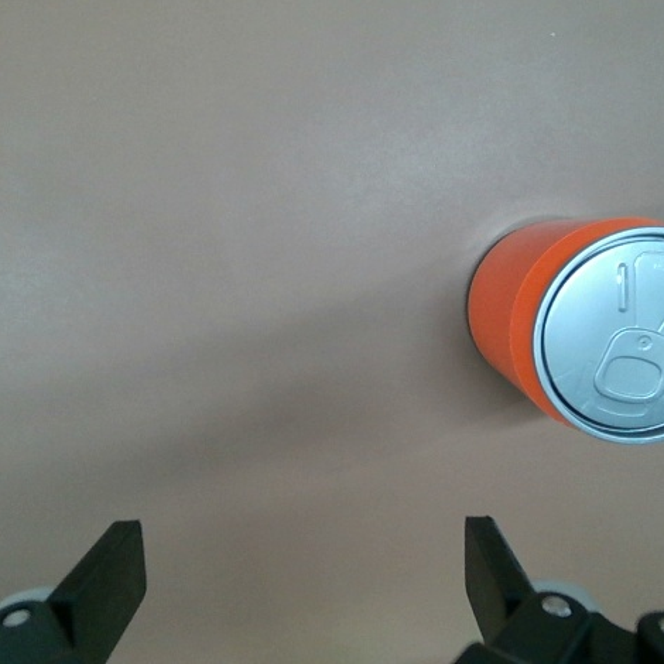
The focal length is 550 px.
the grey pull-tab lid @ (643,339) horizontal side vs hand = right
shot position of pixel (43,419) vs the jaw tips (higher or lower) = higher
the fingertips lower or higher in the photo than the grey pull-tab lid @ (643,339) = lower
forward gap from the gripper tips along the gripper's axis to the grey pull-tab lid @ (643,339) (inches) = 10
